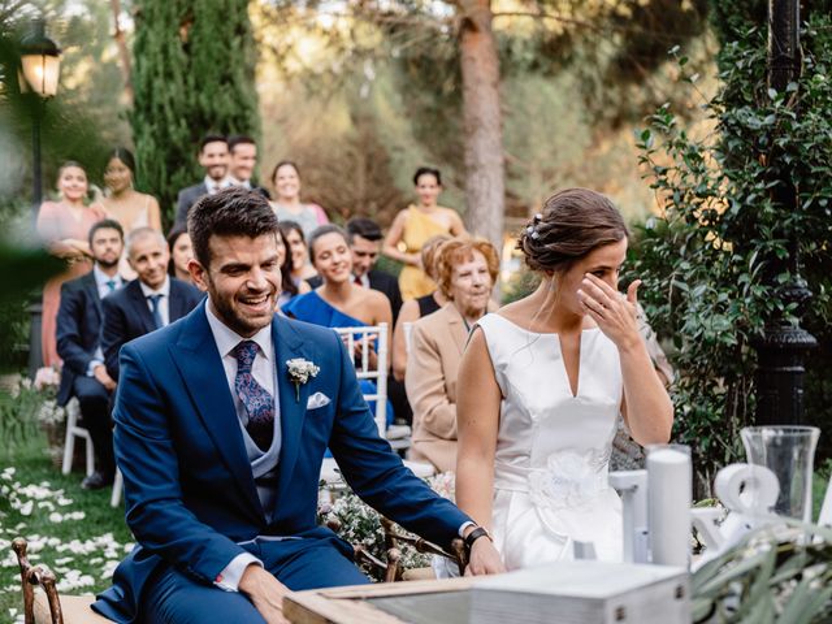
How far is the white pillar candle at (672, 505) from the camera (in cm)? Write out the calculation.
Edges: (669, 445), (669, 565)
True size ≈ 19.3 cm
Apparent size = 565 - 445 = 120 px
Focal length ≈ 1190 px
Distance from the camera = focal length * true size / apparent size = 1190 * 19.3 / 120 = 191.4 cm
